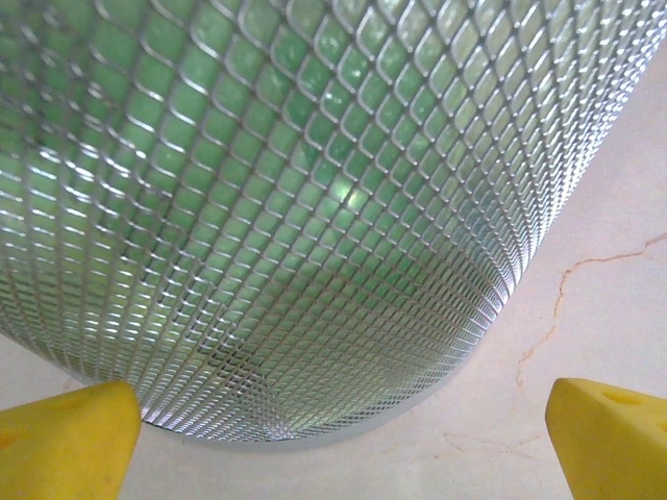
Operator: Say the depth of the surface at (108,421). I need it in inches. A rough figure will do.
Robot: 3in
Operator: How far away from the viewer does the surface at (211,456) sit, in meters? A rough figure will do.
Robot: 0.15m
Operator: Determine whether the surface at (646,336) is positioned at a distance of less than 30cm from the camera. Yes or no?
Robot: yes
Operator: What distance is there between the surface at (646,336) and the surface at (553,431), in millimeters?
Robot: 104mm
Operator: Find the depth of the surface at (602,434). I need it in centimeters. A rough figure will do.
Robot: 8cm
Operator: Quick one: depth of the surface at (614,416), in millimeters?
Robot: 72mm
